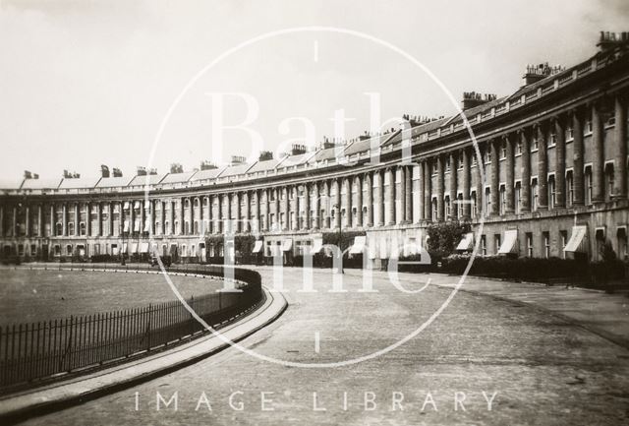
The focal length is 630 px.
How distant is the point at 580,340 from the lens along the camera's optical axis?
16.0 m

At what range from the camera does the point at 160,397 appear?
1068cm

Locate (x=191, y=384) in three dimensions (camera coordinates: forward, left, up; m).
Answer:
(11.82, 2.31, -3.21)

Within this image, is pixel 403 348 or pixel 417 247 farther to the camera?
pixel 417 247

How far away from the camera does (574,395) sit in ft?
33.8

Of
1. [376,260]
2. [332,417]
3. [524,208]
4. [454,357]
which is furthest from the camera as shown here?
[376,260]

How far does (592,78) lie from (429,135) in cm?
2484

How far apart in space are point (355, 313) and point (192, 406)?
1404cm

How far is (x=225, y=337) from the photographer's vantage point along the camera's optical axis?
17484 mm

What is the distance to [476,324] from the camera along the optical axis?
1944 centimetres

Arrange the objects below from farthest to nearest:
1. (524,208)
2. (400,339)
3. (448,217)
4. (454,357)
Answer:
(448,217) → (524,208) → (400,339) → (454,357)

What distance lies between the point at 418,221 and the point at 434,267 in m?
12.7

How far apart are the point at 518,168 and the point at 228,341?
126ft

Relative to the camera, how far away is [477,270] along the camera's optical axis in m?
45.2

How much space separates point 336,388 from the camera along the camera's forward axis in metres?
11.1

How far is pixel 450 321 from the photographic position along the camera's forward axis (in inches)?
798

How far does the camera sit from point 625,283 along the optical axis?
28.9 metres

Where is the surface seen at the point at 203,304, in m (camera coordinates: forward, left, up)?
(20.88, 3.66, -3.03)

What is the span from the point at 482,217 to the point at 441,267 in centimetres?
612

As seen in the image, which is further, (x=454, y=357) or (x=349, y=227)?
(x=349, y=227)

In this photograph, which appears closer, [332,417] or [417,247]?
[332,417]

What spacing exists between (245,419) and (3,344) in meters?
13.1

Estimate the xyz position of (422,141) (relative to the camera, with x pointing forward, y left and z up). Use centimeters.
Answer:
(6406, -1094, 729)
